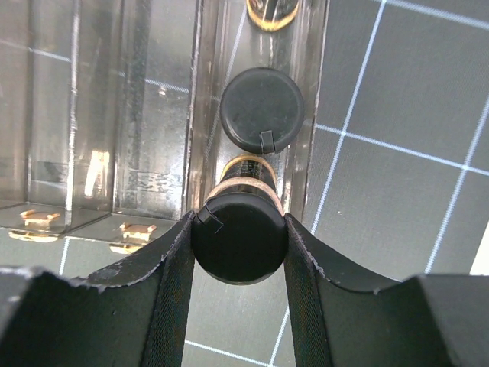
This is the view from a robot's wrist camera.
Give me the side offset to the black cap at (262,102), measured from the fingertips. I need it in mm.
Probably 10 mm to the right.
How far forward of the tool tip is the black cap at (262,102), along the tool axis (mm)?
Approx. 37 mm.
